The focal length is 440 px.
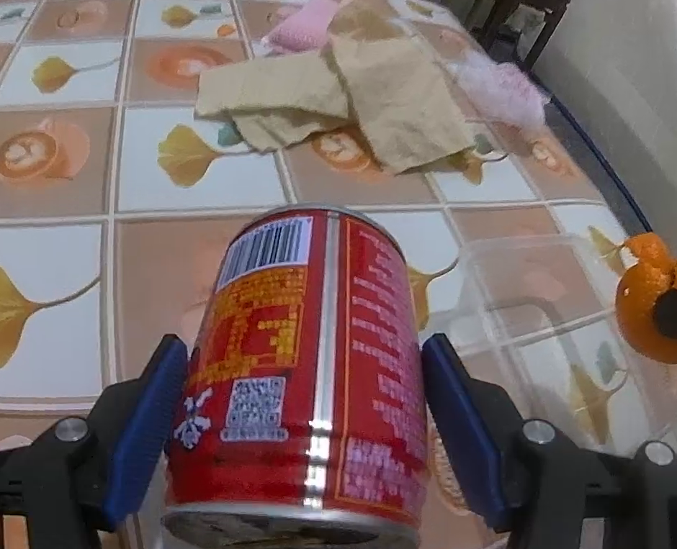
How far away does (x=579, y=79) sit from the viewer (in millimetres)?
1443

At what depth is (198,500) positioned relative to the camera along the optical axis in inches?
3.00

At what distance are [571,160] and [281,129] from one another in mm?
289

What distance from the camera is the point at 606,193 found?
4.295ft

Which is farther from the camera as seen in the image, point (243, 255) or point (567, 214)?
point (567, 214)

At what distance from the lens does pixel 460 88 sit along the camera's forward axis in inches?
15.21

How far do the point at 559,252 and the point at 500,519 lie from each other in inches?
10.41

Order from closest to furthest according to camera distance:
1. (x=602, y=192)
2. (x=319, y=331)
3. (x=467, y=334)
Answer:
(x=319, y=331) < (x=467, y=334) < (x=602, y=192)

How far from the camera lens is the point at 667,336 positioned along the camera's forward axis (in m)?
0.136

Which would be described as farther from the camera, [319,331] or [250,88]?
[250,88]

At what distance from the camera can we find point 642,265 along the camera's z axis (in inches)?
5.85

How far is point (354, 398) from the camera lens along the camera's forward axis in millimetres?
87

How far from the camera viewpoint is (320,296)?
0.332 feet

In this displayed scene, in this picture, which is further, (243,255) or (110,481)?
(243,255)

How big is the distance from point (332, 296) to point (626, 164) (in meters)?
1.650

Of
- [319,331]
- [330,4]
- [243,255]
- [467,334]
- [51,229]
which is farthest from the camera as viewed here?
[330,4]

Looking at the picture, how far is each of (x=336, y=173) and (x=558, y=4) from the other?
1.476 metres

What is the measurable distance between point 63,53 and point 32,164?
5.12 inches

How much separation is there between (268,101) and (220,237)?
0.105 metres

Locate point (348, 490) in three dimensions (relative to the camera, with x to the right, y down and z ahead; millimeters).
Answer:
(3, 41, 77)

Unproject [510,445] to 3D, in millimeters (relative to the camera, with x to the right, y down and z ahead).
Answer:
(34, 34, 78)

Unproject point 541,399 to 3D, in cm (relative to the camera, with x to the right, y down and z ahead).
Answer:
(11.1, 6.9, 21.9)

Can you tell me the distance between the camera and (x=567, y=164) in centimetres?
36.6
